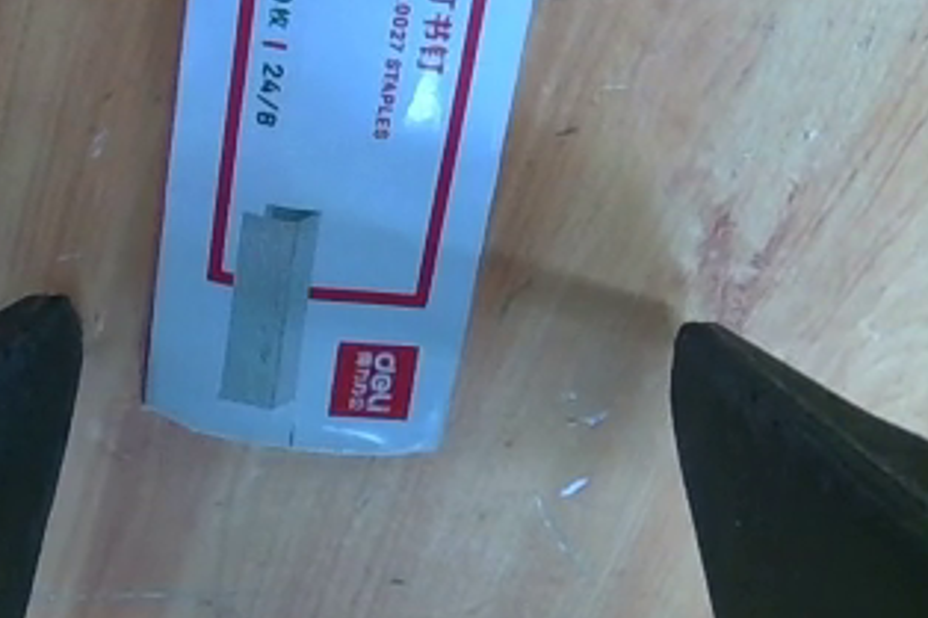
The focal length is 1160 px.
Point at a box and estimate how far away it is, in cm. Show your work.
Position in the image: (359, 10)
Endpoints: (174, 136), (492, 189)
Span in pixels = √((492 − 174)² + (189 − 136)²) = 322 px
Actual span ≈ 3.7 cm
Distance from the camera = focal length × actual span / span in pixels = 1160 × 3.7 / 322 = 13.3 cm
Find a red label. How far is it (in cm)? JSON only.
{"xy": [370, 388], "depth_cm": 14.2}
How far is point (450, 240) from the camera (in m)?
0.137
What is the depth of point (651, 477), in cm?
16.2
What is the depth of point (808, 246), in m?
0.152
